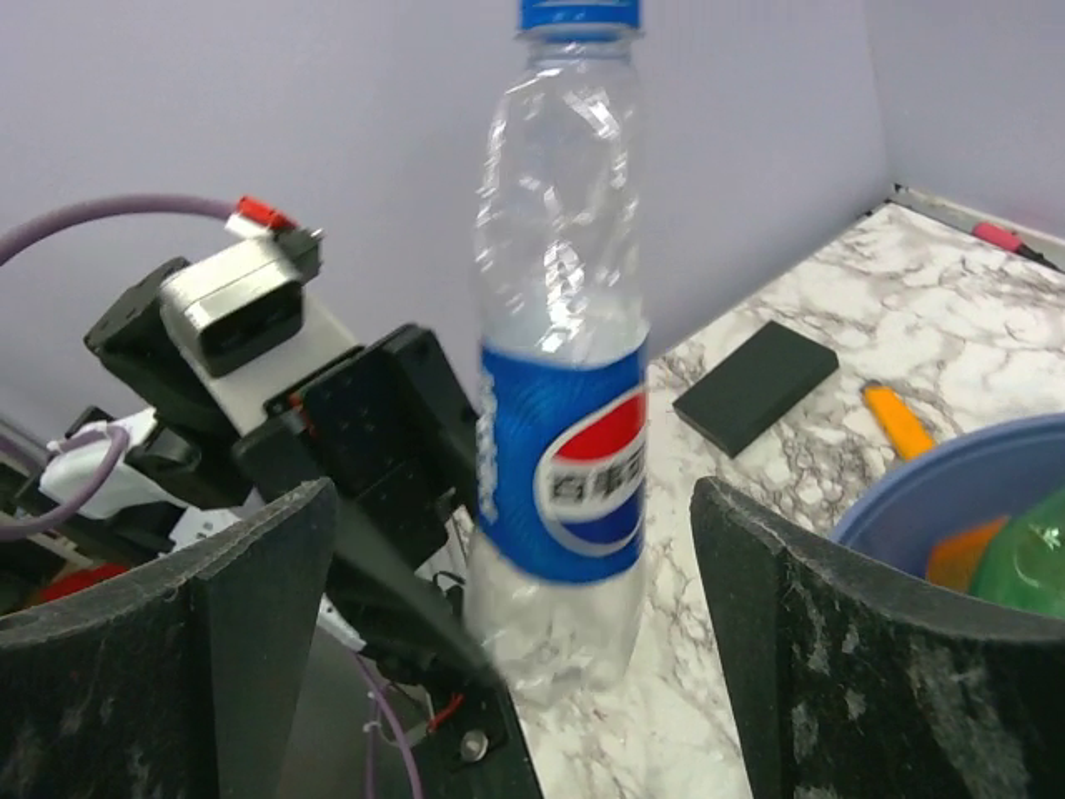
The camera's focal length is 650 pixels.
Prompt: Hey, which is nearer the camera, the black rectangle located at (777,365) or the green bottle?
Response: That would be the green bottle.

Prompt: The black rectangle located at (777,365) — real length? (in cm) A rough figure will do.
Response: I'd guess 16 cm.

